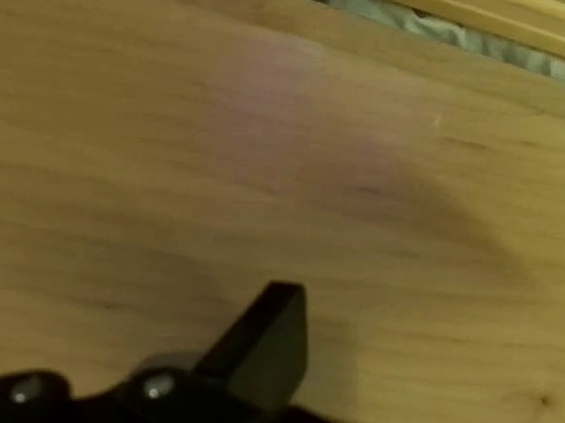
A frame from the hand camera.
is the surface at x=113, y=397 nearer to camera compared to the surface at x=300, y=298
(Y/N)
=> Y
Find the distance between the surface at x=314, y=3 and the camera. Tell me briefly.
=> Looks like 19.8 inches.
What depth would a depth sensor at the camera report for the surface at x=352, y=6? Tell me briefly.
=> Roughly 21.7 inches.
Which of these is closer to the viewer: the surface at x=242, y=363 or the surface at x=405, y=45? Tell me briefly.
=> The surface at x=242, y=363 is in front.
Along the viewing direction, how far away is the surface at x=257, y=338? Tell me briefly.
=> About 4.9 inches.
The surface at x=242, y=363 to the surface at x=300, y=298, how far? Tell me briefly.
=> approx 1.2 inches
